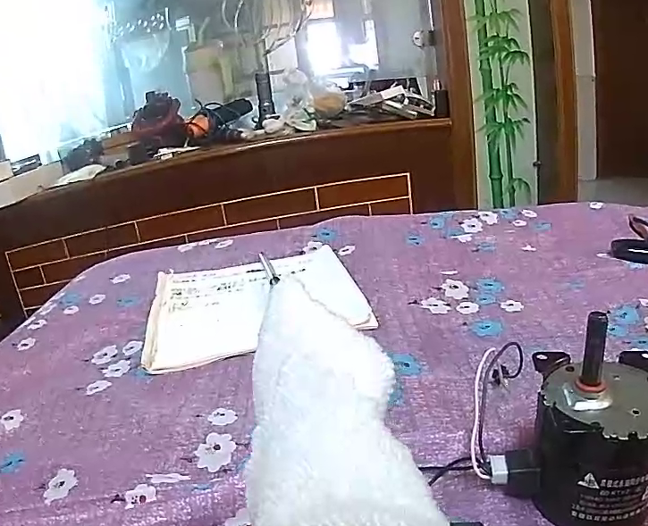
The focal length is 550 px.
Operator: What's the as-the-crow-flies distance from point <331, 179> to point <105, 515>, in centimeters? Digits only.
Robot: 100.5
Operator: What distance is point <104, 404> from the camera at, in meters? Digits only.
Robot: 0.339
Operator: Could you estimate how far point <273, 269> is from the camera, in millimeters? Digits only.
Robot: 531
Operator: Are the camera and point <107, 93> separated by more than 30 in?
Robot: yes
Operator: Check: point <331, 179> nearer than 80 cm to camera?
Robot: no
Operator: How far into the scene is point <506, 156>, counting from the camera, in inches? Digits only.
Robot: 52.7
